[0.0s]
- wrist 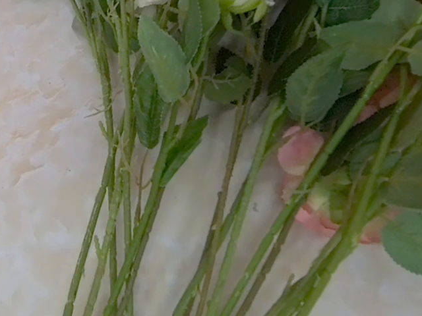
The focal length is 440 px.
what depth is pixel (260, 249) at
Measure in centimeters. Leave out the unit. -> 27.8
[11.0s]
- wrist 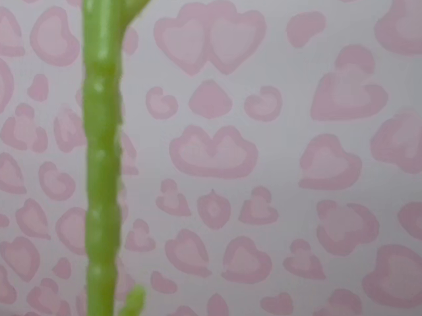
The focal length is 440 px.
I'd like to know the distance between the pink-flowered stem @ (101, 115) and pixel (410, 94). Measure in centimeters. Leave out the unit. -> 47.2
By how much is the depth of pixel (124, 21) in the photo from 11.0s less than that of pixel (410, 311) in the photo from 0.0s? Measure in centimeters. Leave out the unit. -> 24.5
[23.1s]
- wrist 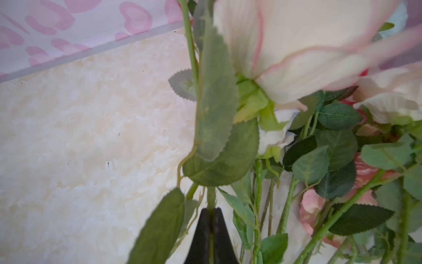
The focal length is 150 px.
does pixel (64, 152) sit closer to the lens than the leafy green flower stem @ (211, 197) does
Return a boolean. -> false
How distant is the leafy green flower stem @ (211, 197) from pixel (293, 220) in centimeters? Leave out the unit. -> 17.3
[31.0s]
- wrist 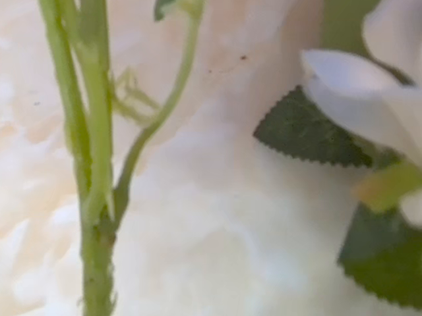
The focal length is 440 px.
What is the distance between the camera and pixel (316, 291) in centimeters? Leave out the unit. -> 16.2
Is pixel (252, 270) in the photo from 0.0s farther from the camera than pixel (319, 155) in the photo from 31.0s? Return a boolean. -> true
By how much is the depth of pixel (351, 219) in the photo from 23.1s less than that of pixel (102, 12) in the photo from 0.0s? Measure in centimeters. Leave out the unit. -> 15.6
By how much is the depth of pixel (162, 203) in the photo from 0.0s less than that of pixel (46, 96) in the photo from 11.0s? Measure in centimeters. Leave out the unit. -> 24.1
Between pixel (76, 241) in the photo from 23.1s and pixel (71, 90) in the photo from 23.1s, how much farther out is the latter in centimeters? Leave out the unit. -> 6.2
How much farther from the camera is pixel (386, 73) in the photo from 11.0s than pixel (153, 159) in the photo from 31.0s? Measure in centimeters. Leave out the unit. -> 33.7
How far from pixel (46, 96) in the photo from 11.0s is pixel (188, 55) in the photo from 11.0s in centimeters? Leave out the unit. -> 20.1
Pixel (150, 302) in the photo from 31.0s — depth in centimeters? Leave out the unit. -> 15.7
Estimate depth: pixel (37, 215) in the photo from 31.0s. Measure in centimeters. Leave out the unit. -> 15.1
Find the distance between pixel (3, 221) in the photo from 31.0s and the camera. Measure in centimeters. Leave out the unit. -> 15.0
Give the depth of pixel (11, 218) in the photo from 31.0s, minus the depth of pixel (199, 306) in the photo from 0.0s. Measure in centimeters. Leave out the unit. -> -11.9
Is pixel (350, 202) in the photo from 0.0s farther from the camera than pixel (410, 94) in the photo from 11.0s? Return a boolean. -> false
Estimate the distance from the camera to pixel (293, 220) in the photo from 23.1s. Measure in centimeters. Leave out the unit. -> 19.9
